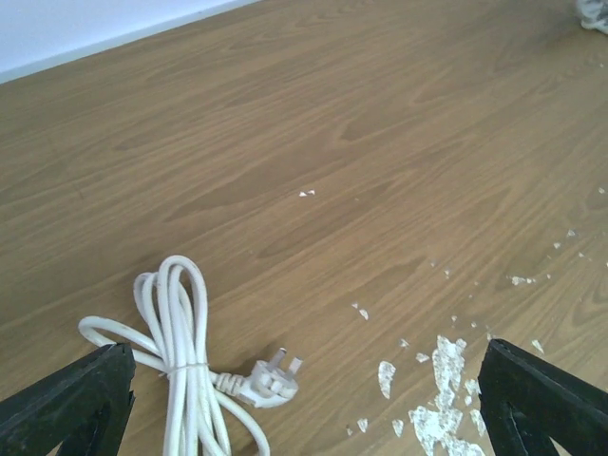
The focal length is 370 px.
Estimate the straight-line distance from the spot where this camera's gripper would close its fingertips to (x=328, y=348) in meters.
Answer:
0.212

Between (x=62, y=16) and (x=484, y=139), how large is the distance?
1.538 feet

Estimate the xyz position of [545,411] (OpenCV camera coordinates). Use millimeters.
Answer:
(47, 35, 71)

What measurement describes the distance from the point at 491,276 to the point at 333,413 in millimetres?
192

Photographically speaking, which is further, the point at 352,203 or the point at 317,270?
the point at 352,203

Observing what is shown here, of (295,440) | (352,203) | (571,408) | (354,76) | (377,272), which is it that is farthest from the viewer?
(354,76)

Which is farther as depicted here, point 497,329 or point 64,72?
point 64,72

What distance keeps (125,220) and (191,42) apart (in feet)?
0.757

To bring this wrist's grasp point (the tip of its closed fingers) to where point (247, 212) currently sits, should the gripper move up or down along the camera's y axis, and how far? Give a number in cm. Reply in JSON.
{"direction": "up", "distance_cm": 5.2}

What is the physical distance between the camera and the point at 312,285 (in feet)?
1.045

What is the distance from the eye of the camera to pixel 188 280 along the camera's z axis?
30.7 cm

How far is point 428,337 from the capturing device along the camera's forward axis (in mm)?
313

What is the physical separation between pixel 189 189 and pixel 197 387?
0.174 meters

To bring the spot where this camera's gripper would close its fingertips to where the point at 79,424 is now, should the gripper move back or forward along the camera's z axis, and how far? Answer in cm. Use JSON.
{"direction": "back", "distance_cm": 2.4}

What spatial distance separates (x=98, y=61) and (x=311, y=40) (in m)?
0.239

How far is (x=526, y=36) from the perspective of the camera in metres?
0.513

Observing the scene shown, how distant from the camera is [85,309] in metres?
0.285

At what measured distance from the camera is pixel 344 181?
36.8cm

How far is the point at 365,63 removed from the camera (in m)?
0.445

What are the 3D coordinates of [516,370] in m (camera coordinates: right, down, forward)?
(0.047, 0.030, 0.081)

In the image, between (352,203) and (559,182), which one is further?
(559,182)

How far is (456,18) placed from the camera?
0.509 metres

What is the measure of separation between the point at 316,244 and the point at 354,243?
1.39 inches

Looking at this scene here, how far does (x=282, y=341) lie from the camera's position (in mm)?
296

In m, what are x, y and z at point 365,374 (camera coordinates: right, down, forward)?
(0.049, 0.113, 0.294)

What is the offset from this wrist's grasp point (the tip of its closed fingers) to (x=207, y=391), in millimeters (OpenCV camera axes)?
(-66, 76, 161)

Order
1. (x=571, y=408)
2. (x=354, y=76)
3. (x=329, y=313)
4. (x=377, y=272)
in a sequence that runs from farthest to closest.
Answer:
(x=354, y=76) → (x=377, y=272) → (x=329, y=313) → (x=571, y=408)
